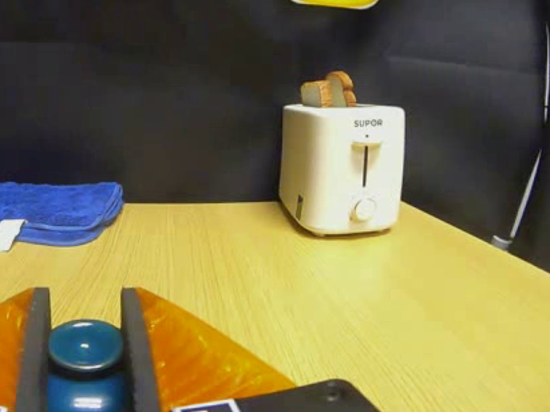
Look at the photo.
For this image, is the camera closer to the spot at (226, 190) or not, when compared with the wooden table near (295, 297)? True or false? false
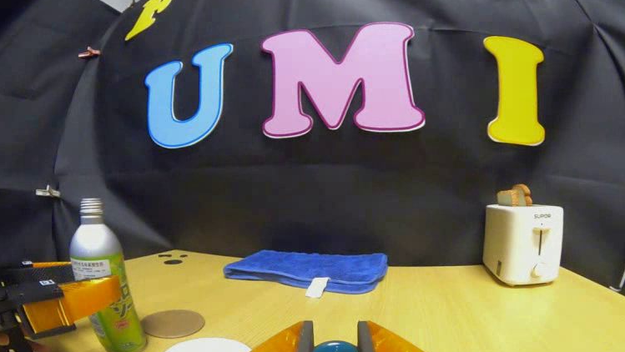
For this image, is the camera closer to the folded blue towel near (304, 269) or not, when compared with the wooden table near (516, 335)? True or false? false
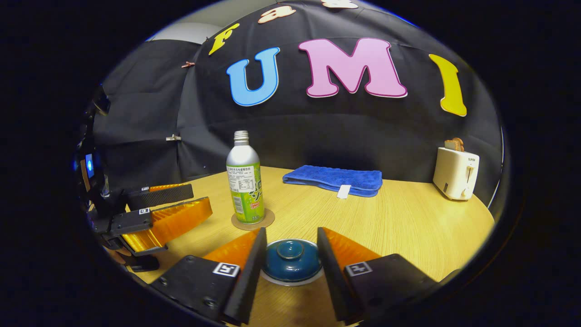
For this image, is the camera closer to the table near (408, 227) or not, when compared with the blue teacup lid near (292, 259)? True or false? false
